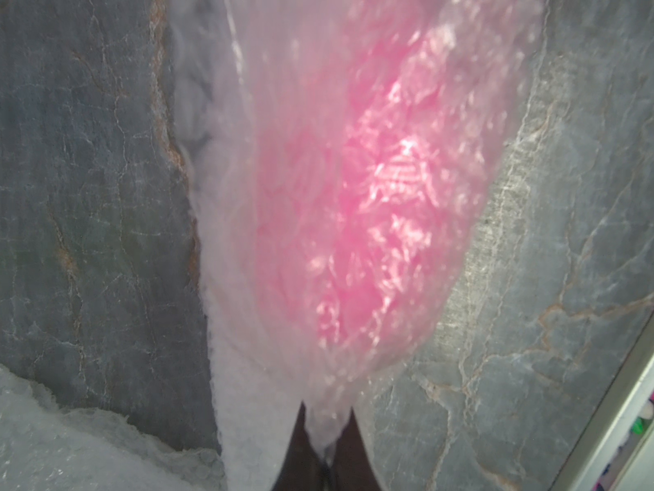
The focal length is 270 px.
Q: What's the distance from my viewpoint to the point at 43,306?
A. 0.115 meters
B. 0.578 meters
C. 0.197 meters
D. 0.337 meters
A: C
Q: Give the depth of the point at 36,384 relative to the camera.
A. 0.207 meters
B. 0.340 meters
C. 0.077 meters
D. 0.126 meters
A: A
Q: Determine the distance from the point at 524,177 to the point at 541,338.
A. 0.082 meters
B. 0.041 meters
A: A
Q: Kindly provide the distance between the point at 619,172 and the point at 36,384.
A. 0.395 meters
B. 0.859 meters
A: A
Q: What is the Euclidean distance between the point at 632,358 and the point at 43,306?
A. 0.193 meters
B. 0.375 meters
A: B
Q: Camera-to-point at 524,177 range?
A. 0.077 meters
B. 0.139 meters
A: B
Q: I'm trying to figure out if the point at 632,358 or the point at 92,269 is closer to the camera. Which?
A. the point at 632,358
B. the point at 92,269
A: A
